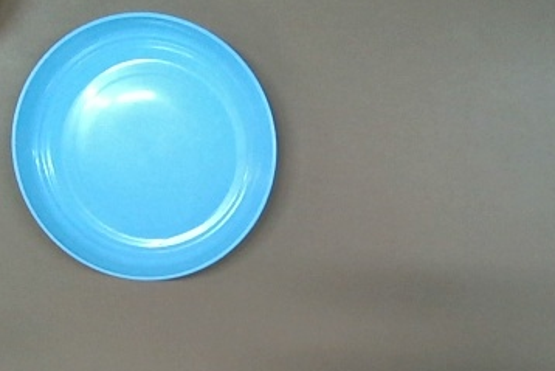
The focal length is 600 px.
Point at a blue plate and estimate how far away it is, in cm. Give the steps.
Position in the image: (143, 143)
Edges: (144, 13), (144, 280)
Apparent size = 280 - 13 = 267 px
Actual size ≈ 20.1 cm
Distance from the camera = focal length · actual size / apparent size = 600 · 20.1 / 267 = 45.2 cm
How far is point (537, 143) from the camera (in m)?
0.482
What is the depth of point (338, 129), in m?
0.477
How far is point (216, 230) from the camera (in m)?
0.478
